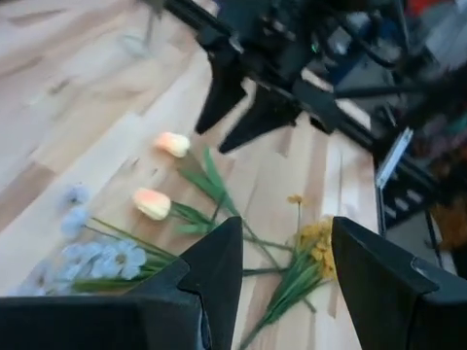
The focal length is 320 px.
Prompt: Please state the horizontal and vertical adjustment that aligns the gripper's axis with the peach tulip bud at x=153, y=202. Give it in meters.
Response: left 0.133 meters, down 0.095 meters

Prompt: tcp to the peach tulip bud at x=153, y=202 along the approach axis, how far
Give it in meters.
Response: roughly 0.235 meters

